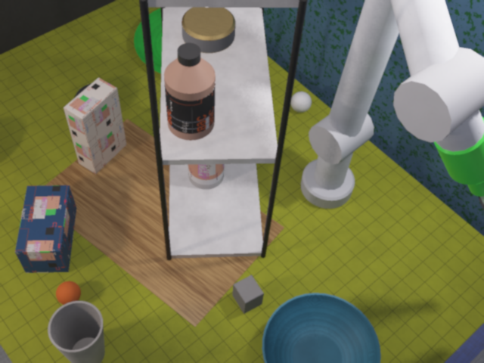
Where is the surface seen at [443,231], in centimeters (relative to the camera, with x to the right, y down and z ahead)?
(37.3, 9.2, 115.7)

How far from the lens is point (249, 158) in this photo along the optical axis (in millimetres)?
871

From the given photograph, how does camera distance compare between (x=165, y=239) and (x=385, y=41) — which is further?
(x=165, y=239)

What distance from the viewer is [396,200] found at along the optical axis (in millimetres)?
1191

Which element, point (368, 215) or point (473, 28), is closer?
point (473, 28)

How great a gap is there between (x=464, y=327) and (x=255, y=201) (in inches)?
16.57

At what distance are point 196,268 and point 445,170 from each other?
1.675 feet

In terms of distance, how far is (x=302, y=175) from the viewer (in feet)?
3.858

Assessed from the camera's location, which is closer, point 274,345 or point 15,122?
point 274,345

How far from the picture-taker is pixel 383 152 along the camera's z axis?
1.314 metres

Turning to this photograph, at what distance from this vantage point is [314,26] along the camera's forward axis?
1.276 m

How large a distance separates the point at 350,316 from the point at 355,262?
4.83 inches

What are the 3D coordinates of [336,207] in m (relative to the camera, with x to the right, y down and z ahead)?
(0.176, 0.049, 1.170)

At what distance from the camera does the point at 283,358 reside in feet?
3.263

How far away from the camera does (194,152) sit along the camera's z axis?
34.36 inches

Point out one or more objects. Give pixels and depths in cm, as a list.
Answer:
- box [96,125]: 110.6 cm
- bottle [190,94]: 80.7 cm

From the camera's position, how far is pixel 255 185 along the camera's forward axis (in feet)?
3.870

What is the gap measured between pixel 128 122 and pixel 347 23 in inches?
18.65
